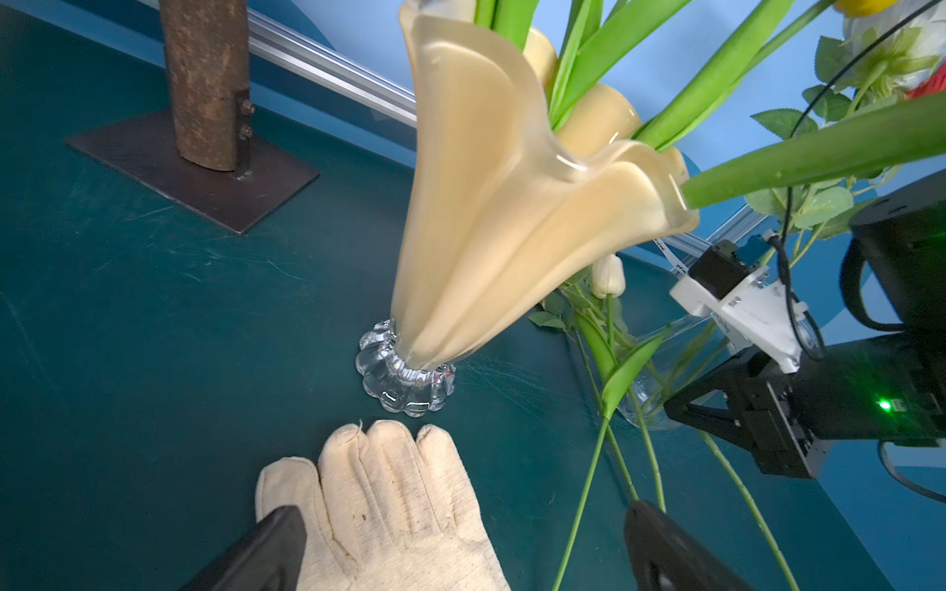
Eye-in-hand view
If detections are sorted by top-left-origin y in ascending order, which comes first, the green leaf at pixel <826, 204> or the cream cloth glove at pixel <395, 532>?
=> the green leaf
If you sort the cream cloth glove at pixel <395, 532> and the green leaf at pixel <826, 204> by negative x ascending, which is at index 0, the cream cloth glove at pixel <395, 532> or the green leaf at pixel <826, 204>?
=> the green leaf
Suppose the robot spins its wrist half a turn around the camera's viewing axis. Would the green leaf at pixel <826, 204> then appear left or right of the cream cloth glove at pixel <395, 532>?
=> left
